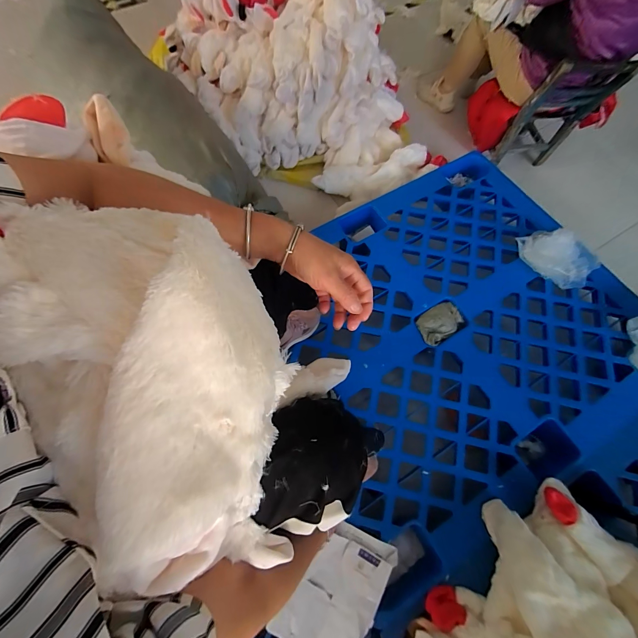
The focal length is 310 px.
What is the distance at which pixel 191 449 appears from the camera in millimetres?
193

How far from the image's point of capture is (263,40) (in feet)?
3.85

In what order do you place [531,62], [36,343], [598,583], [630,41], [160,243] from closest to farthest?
[36,343]
[160,243]
[598,583]
[630,41]
[531,62]

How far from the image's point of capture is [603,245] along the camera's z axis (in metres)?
1.28

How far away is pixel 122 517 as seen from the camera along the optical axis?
0.17 m

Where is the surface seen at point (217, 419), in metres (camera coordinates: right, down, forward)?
(-0.068, 0.067, 0.205)

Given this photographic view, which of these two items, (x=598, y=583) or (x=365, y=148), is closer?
(x=598, y=583)

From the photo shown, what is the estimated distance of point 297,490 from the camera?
1.032ft

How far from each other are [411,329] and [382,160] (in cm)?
76.1

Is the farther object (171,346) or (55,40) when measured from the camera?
(55,40)

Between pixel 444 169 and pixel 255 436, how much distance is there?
1.31 metres

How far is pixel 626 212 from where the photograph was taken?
1.27m

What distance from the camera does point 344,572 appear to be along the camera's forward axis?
0.71 metres

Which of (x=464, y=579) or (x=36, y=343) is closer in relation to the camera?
(x=36, y=343)

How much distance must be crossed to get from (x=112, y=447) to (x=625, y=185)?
1924mm

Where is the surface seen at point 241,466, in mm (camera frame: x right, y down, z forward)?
(-54, 103, 215)

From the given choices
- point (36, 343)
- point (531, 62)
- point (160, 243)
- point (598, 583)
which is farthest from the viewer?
point (531, 62)

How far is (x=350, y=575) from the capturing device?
0.71 m

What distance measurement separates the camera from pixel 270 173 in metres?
1.32

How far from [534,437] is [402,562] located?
0.53 m

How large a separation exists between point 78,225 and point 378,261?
895 millimetres

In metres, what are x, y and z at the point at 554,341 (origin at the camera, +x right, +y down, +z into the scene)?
(0.734, 0.069, 0.957)

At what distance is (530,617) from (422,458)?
0.33 meters
